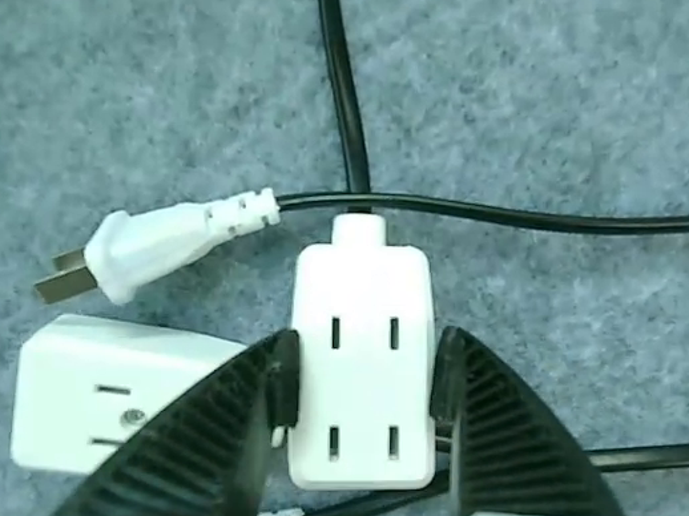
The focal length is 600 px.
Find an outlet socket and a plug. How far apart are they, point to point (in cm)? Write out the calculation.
Outlet socket: pixel (361, 299), depth ≈ 12.2 cm
Plug: pixel (152, 249), depth ≈ 13.1 cm
Offset in the image plane ≈ 4.7 cm
Depth offset = 13.1 - 12.2 = 0.9 cm
Distance = √(offset in the image plane² + depth offset²) = √(4.7² + 0.9²) = 4.8 cm
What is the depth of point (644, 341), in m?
0.145
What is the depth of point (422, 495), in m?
0.148
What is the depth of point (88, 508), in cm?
7.9
